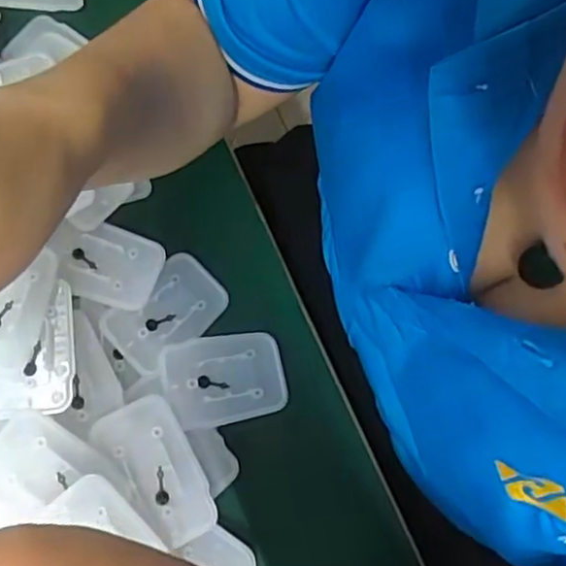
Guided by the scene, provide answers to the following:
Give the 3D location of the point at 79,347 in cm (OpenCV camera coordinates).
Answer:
(-10.9, 3.4, 35.7)

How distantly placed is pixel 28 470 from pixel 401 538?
19.3 centimetres

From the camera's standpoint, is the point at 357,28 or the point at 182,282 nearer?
the point at 357,28

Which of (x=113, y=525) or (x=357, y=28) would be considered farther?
(x=113, y=525)

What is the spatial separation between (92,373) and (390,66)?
0.705 feet

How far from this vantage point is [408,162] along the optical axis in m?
0.275

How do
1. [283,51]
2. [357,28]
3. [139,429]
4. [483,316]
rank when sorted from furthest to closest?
[139,429], [283,51], [357,28], [483,316]

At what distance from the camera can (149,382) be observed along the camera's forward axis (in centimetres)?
35.8

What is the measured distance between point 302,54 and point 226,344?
160mm

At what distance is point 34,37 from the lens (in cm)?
40.0

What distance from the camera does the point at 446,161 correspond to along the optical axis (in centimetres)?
23.0

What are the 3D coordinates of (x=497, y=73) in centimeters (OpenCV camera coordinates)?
(6.5, -6.4, 20.7)

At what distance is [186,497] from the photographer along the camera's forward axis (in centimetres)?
34.5

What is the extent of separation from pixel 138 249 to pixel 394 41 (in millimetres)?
184

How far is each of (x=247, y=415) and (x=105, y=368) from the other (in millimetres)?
79

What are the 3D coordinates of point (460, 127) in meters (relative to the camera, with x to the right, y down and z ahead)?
(0.057, -0.050, 0.221)

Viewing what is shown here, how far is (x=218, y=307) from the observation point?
0.384m

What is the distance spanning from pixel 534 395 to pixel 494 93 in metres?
0.093

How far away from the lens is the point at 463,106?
0.215 meters

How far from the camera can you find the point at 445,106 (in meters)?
0.215

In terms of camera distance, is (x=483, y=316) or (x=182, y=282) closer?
(x=483, y=316)

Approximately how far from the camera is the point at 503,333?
0.786 ft

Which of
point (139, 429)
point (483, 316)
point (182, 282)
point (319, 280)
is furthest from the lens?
point (319, 280)
